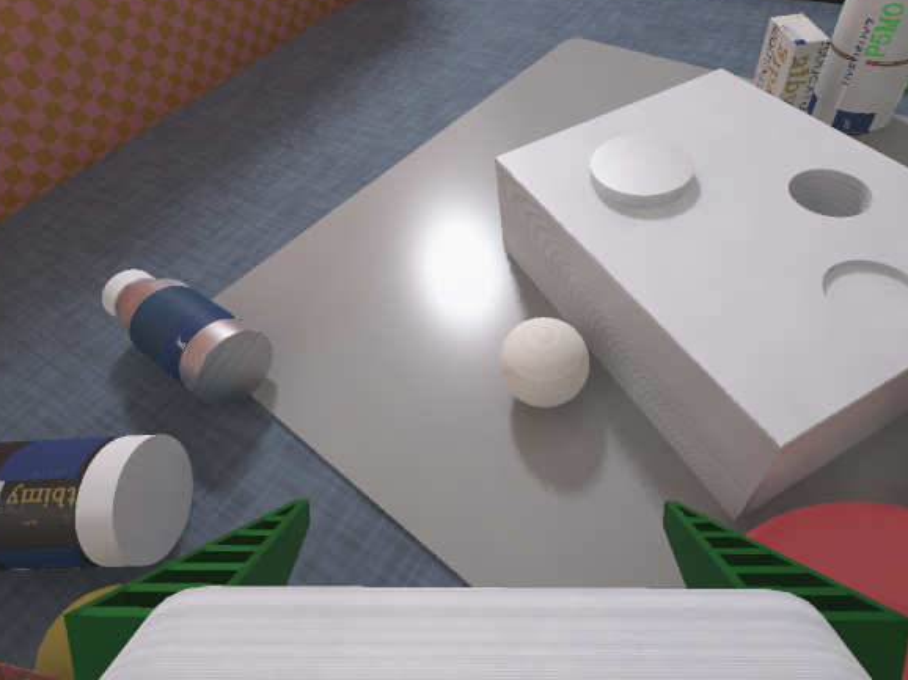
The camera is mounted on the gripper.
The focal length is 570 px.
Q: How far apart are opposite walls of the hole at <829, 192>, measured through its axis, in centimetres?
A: 3.5 cm
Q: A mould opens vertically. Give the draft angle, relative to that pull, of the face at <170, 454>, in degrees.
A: 0 deg
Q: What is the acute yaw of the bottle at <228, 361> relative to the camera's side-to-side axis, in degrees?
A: 37 deg
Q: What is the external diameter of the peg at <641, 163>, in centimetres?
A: 5.0 cm
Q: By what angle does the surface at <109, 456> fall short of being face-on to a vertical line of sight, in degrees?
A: 16 deg
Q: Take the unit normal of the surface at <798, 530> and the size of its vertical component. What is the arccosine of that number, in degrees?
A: 40 deg
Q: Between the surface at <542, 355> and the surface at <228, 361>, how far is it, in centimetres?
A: 15.5 cm
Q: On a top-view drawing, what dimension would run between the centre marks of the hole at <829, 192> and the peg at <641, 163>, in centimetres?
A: 8.6 cm
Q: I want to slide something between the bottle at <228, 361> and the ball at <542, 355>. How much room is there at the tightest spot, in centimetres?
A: 12.3 cm
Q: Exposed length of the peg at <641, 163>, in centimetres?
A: 0.8 cm
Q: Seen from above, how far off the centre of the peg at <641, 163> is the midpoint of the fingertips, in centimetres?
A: 19.9 cm
